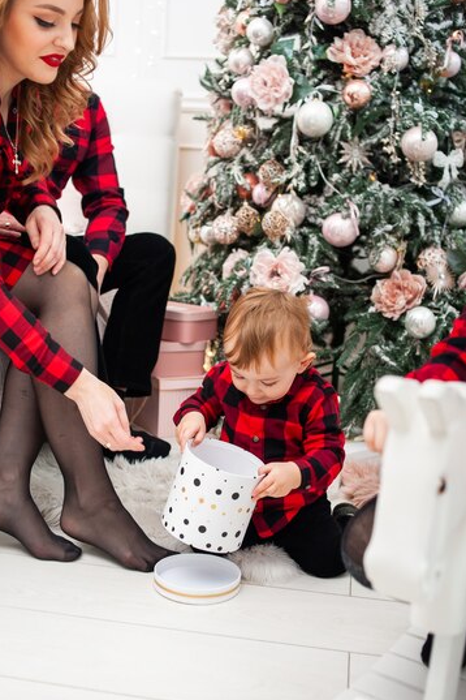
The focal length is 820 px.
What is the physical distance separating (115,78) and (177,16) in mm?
524

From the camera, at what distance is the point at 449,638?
740mm

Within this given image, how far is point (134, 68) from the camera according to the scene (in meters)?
3.23

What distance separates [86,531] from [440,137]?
144 cm

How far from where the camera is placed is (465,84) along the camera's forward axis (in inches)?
91.3

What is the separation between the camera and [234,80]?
2420 mm

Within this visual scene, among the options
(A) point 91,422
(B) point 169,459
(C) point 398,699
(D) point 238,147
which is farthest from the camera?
(D) point 238,147

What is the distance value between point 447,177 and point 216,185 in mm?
658

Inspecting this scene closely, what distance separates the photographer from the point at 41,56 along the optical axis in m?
1.35

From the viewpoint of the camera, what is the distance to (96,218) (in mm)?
2048

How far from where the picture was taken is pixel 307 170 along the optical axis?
2.26m

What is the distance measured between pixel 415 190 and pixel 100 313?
0.93 meters

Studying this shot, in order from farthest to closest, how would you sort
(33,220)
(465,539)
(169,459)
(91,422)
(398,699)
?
(169,459), (33,220), (91,422), (398,699), (465,539)

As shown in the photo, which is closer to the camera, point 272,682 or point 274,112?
point 272,682

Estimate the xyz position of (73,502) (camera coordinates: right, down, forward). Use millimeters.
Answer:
(-293, 280, 1497)

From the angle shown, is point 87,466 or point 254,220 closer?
point 87,466

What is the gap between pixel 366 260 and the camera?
2.50 metres

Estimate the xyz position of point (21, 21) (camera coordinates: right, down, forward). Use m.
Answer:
(-0.34, -0.53, 1.31)

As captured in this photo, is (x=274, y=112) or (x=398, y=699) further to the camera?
(x=274, y=112)

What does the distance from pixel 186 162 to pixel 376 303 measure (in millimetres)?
1299

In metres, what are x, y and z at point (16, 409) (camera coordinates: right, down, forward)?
(-0.41, 0.11, 1.53)

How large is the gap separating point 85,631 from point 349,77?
160cm

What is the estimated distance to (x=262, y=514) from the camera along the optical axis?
4.95ft
